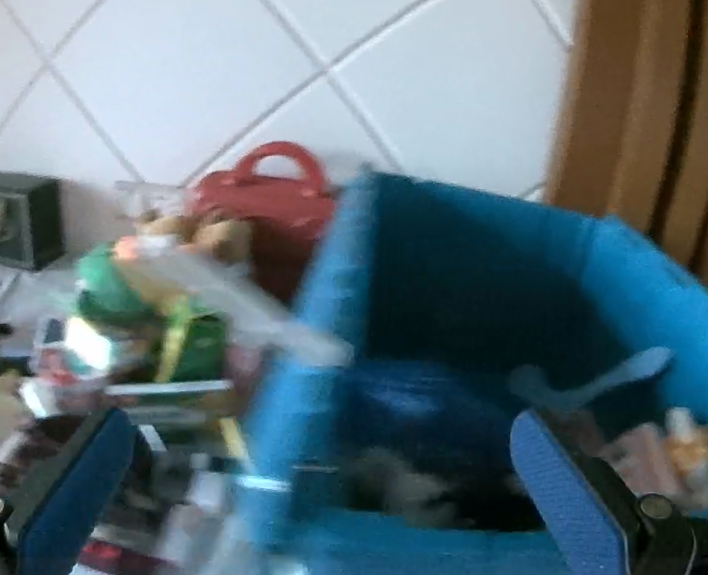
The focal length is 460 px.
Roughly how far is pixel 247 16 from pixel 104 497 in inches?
33.24

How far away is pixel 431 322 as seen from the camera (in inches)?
27.87

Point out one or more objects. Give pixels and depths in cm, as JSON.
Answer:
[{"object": "blue storage bin", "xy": [489, 361], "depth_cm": 72.4}]

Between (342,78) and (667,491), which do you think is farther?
(342,78)

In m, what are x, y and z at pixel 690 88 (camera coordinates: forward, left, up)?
(0.635, -0.640, 0.362)

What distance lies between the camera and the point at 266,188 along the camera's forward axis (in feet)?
2.364

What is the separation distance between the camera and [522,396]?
23.02 inches

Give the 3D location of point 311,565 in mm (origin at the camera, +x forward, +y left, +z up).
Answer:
(138, 13, -96)

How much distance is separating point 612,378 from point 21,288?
0.982m

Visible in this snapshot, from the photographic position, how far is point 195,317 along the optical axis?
478mm

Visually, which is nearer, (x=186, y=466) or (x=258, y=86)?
(x=186, y=466)

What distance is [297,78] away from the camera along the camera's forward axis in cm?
77.2

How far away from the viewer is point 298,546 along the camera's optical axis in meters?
0.135

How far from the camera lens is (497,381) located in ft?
2.256

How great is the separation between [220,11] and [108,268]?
0.534 metres

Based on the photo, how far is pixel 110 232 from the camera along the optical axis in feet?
2.913

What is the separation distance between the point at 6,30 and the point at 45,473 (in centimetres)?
110.4

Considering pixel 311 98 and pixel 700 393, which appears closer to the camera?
pixel 700 393
